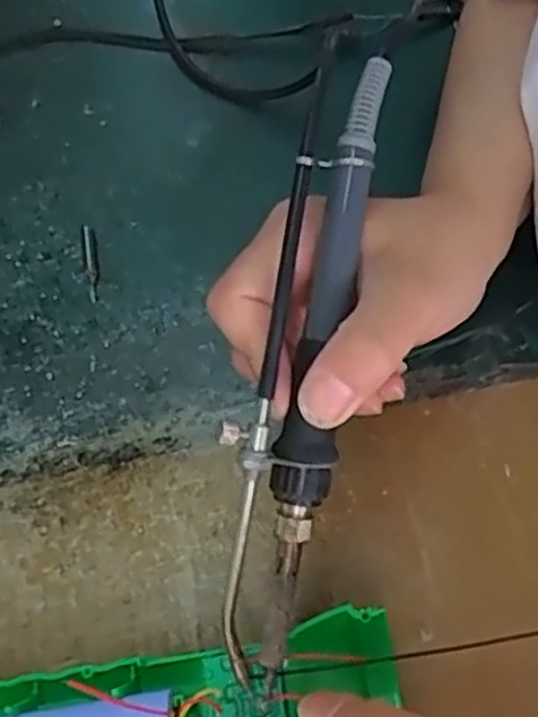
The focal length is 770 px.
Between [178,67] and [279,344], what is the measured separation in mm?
225

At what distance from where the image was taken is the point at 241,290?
9.72 inches

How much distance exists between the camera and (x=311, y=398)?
0.236m

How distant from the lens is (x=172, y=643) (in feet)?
0.959

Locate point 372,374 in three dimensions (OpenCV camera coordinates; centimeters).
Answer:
(3.1, 0.5, 23.3)

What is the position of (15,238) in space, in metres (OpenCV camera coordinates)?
(-0.120, -0.057, 0.370)

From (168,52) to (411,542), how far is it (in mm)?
279

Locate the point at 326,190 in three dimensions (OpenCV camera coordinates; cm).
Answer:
(1.8, -5.4, 24.6)

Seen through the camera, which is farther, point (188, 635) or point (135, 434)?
point (135, 434)

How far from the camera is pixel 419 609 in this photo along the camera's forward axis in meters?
0.292

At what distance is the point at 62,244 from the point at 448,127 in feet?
0.608

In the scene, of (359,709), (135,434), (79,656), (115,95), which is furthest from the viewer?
(115,95)

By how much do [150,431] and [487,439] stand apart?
14.0 cm

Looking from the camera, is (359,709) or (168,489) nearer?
(359,709)

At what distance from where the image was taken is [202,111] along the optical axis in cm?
39.3

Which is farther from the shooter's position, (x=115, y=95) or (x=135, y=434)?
(x=115, y=95)

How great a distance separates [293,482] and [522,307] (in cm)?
15.5

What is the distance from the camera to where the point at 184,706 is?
254 millimetres

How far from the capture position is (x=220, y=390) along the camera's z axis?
33.8 cm

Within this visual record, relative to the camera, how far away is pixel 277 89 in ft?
1.260

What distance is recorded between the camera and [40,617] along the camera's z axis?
0.298 meters

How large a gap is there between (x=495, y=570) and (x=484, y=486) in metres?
0.033

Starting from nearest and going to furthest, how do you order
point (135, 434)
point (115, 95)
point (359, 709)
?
point (359, 709) < point (135, 434) < point (115, 95)
